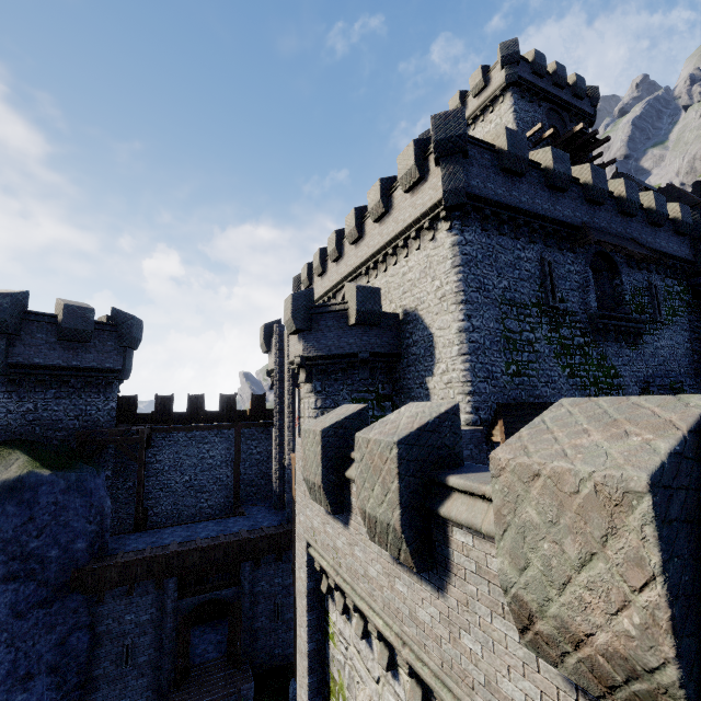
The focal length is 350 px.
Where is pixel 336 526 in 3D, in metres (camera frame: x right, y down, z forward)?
(-0.31, 3.95, 7.88)

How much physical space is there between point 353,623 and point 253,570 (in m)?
10.2

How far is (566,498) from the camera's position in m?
2.74

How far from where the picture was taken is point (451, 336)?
14242 mm

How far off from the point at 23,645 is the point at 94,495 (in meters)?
5.12

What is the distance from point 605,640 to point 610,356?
18907 millimetres

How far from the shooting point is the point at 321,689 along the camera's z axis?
931 centimetres

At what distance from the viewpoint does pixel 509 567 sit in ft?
10.4

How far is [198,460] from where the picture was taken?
22219mm

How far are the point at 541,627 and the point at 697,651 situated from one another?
1.07 metres

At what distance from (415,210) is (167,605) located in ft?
66.1

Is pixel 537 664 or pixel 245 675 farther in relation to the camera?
pixel 245 675

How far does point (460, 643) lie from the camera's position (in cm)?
438

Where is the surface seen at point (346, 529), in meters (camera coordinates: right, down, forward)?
(-0.08, 3.79, 7.42)

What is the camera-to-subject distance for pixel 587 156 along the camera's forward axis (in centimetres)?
2800

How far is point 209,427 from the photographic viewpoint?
22656 mm

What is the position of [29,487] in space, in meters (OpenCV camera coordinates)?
(-12.91, 5.52, 14.07)

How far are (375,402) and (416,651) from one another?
12063 millimetres

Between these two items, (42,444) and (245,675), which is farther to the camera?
(42,444)

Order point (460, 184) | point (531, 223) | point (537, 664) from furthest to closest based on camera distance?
point (531, 223) → point (460, 184) → point (537, 664)

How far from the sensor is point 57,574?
13.3 metres

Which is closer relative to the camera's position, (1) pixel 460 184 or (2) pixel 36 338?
(1) pixel 460 184

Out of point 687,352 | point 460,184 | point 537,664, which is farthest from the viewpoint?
point 687,352
